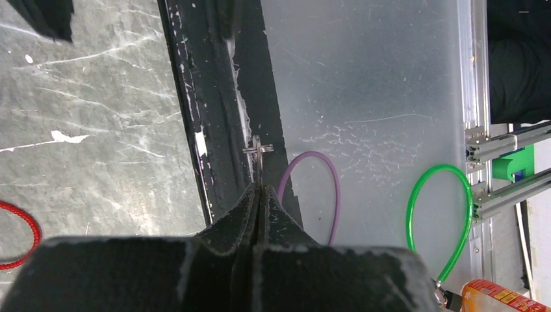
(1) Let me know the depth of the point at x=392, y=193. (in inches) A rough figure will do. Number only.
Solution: 19
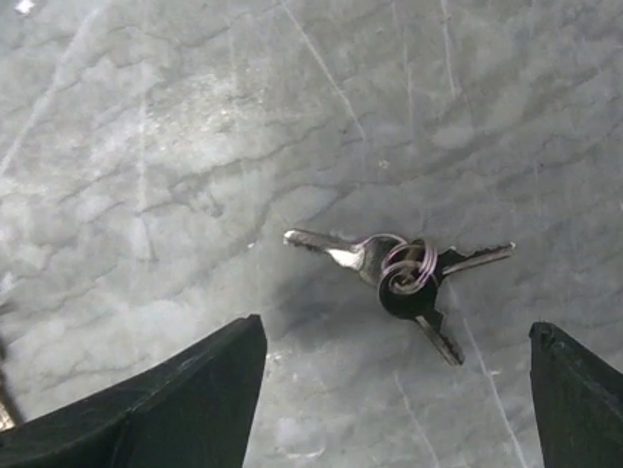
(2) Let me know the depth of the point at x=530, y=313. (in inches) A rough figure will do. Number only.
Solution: 6
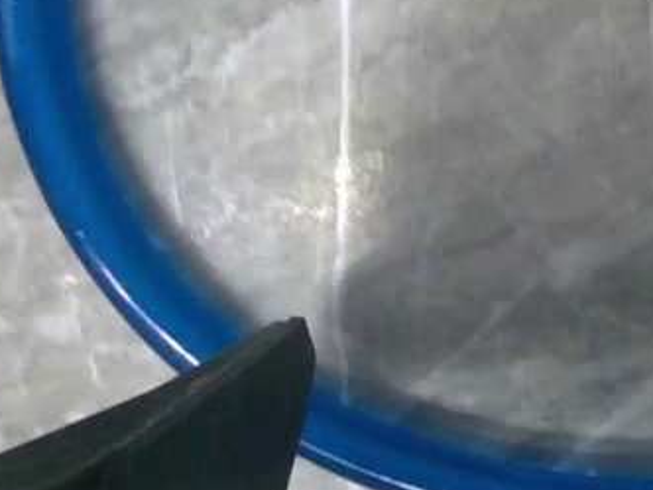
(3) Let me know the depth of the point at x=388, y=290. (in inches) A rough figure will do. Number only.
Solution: 6
